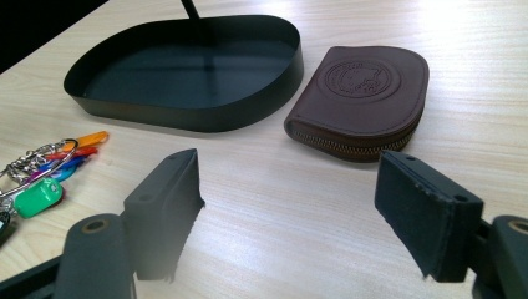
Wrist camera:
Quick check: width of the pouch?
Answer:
82 millimeters
